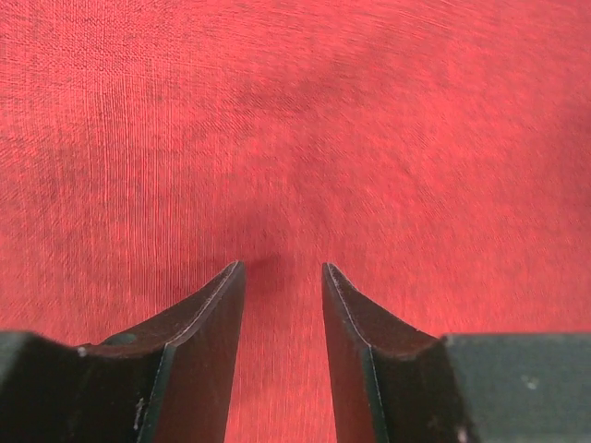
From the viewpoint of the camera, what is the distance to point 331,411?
0.672 ft

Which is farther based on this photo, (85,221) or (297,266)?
(297,266)

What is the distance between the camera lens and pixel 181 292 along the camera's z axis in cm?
17.0

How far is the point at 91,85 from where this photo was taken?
5.66 inches

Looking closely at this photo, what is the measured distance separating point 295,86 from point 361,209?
0.068 m

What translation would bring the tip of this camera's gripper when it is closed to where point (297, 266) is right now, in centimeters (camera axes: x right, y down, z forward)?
(0.6, 0.1, 3.2)

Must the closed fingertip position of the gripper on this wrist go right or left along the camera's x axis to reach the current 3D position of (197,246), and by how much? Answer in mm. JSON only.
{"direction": "left", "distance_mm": 40}

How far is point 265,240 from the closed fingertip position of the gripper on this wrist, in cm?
3.0

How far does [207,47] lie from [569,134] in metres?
0.203

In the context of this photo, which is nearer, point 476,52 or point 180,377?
point 180,377

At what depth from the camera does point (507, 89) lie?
19.0 centimetres

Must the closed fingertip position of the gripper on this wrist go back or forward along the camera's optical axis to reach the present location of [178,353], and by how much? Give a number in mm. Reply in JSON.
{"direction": "back", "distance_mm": 81}

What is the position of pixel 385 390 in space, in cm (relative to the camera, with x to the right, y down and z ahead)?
(1.2, 2.4, 5.1)

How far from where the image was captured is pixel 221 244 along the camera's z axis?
17.0cm

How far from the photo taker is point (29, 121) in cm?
14.1

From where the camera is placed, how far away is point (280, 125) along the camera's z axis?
16.5 centimetres

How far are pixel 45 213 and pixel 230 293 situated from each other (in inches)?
3.68

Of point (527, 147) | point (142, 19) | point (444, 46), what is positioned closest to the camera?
point (142, 19)

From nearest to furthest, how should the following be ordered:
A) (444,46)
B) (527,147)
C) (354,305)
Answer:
(354,305) → (444,46) → (527,147)

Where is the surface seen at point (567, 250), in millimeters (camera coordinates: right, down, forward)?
(168, 15, 223)

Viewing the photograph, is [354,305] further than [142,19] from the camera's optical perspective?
No

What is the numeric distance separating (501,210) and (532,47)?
87 mm

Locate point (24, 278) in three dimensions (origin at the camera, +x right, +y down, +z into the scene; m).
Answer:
(-0.116, 0.022, 0.152)

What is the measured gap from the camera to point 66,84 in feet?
0.465

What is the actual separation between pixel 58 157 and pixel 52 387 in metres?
0.136

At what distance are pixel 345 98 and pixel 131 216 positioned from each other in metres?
0.111

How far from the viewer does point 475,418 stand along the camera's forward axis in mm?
29
